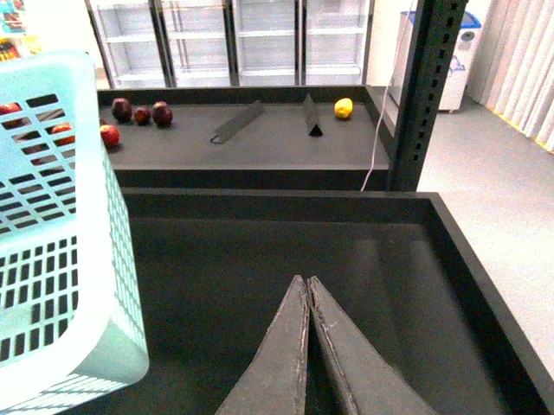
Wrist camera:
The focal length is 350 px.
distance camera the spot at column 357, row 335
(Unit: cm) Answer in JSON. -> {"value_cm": 7.5}
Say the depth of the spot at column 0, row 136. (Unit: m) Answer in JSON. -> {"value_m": 0.328}
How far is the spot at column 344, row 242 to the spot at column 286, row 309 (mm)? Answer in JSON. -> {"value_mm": 661}
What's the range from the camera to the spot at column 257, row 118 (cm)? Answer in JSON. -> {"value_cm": 131.3}
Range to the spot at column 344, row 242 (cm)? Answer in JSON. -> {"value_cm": 72.6}
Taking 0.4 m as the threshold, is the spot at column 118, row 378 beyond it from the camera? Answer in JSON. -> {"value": false}
